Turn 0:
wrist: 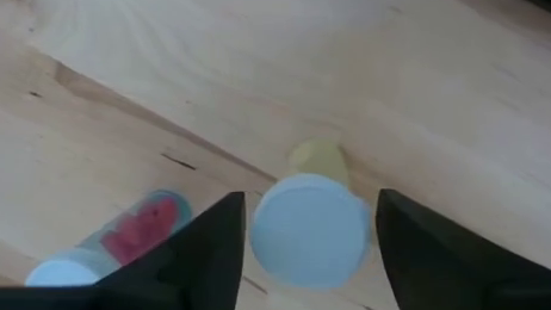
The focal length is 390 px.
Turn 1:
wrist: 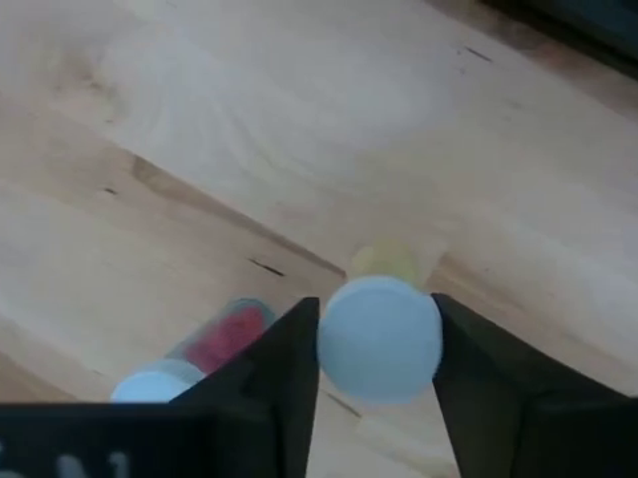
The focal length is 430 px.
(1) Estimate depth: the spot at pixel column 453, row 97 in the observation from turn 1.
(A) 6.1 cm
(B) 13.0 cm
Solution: (B) 13.0 cm
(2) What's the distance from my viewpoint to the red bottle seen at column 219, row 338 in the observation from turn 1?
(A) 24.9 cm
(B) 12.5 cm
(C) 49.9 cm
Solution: (B) 12.5 cm
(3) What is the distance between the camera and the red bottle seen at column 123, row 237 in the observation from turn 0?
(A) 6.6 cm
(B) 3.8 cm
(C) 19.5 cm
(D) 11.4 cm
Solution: (D) 11.4 cm
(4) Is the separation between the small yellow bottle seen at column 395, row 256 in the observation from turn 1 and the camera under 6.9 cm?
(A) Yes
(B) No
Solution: (B) No
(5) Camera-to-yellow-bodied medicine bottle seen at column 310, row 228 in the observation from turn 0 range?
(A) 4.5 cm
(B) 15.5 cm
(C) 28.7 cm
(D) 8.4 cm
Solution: (D) 8.4 cm
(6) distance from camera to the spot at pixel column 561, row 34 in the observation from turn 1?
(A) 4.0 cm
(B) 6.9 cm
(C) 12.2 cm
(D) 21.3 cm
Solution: (C) 12.2 cm
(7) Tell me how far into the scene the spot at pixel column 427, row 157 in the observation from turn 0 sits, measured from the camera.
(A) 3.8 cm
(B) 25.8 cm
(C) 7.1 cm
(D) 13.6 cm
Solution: (D) 13.6 cm
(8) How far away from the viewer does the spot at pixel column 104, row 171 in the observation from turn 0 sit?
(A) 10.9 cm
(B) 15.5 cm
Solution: (B) 15.5 cm
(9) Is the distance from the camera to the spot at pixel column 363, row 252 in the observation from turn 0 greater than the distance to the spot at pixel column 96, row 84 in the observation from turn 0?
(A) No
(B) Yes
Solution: (A) No
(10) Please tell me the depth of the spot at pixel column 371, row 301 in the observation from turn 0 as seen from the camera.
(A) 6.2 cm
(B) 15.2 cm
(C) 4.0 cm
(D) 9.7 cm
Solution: (B) 15.2 cm
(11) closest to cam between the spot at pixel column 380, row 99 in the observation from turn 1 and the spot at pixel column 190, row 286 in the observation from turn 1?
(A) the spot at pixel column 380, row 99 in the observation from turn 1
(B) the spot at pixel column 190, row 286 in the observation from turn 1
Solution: (A) the spot at pixel column 380, row 99 in the observation from turn 1
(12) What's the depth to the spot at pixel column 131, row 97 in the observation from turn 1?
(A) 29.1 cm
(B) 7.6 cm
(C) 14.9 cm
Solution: (C) 14.9 cm
